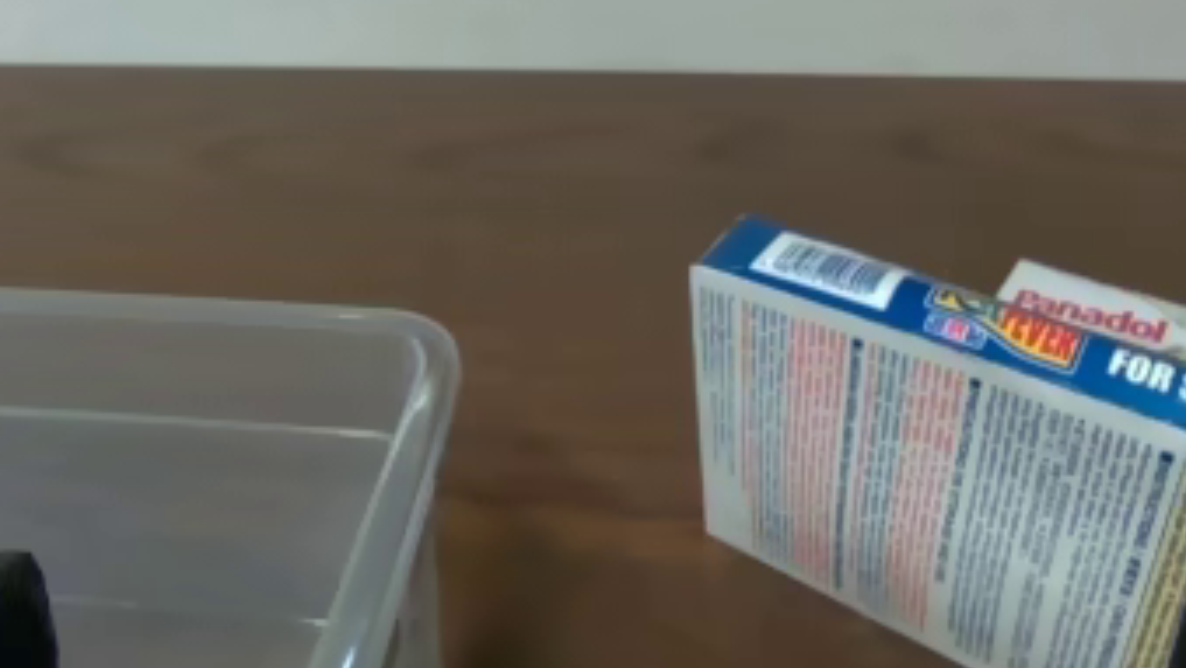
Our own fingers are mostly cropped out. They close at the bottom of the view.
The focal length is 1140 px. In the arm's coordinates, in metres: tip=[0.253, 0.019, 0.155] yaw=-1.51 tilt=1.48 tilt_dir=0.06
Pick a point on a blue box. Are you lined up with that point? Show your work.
Blue box: pixel (1075, 487)
Spot straight below the gripper: below the image
Error right in the image ≈ 0.091 m
Error up in the image ≈ 0.114 m
Image right, in the arm's axes = (cos(yaw), sin(yaw)) = (cos(-1.51), sin(-1.51)) = (0.061, -0.998)
Image up, in the arm's axes = (-sin(yaw), cos(yaw)) = (0.998, 0.061)
Move = error right × image right + error up × image up = 0.091 × (0.061, -0.998) + 0.114 × (0.998, 0.061) = (0.119, -0.084) m
Goal = tip + move = (0.253, 0.019) + (0.119, -0.084) = (0.372, -0.065) m
Length of the move = √(0.119² + (-0.084)²) = 0.146 m
Lined up (within 0.02 m)? 0.146 ≥ 0.02, so no
